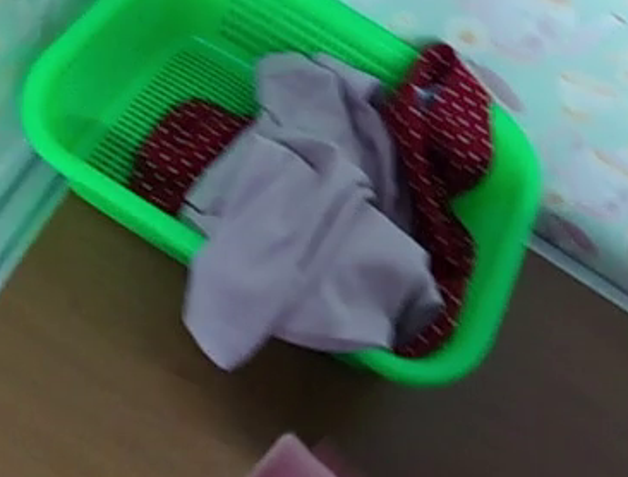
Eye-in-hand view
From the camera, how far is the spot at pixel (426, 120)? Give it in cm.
56.4 cm
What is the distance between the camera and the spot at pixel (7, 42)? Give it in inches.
18.0 in
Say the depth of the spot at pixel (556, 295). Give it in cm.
65.7 cm
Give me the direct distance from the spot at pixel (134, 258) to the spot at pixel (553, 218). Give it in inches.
15.8 in
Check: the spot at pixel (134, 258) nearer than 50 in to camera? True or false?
True
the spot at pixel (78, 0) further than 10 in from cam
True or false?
True
